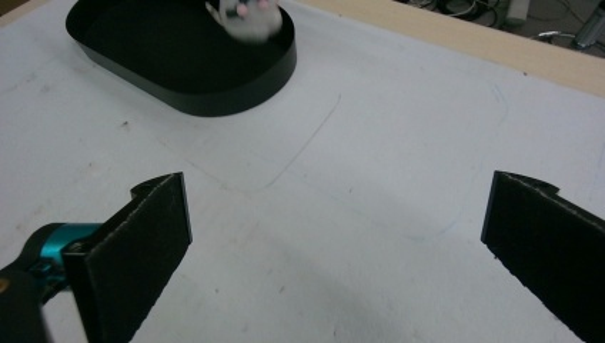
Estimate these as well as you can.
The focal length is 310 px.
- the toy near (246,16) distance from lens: 30 centimeters.
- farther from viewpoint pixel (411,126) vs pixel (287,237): Pixel (411,126).
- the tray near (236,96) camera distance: 27 centimeters.
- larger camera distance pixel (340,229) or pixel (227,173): Pixel (227,173).
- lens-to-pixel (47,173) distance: 28 centimeters.
